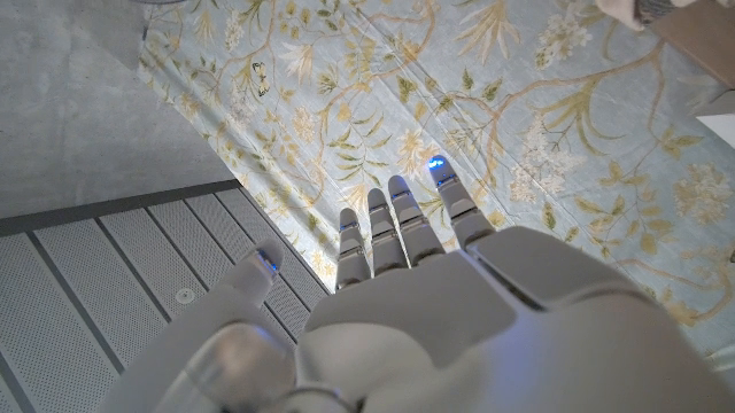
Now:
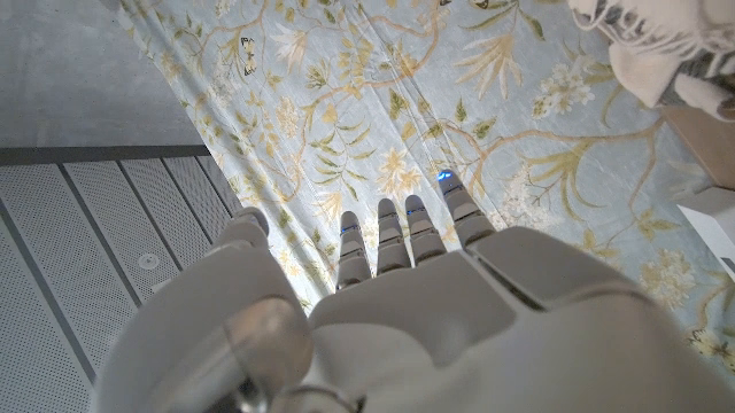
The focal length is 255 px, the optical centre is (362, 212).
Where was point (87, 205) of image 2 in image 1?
[124, 252]
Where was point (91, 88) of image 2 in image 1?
[118, 143]
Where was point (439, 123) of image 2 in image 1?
[448, 96]
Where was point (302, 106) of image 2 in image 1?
[317, 111]
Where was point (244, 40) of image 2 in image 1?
[255, 66]
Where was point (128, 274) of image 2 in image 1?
[168, 311]
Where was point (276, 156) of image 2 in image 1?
[297, 164]
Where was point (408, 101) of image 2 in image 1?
[415, 83]
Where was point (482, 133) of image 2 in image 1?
[492, 95]
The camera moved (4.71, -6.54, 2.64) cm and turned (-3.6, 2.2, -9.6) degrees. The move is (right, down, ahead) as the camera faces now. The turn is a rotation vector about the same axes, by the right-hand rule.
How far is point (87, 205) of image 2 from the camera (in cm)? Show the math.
Same point in image 1: (124, 252)
Lens distortion: small
Without the rotation = (124, 252) rotated by (3.6, -2.2, 9.6) degrees = (104, 195)
Shift in x = 104 − 87 = 17 px
Pixels from centre = 104 − 362 = -258 px
Depth = (focal length × move right − pixels from centre × move ahead) / shift = (255 × 4.71 − (-258) × 2.64) / 17 = (1201.05 − (-681.12)) / 17 = 1882.17 / 17 = 110.7 cm
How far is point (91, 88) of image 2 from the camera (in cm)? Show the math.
Same point in image 1: (118, 143)
Lens distortion: small, but non-square pixels can throw off triangulation
Estimated depth ≈ 103.5 cm
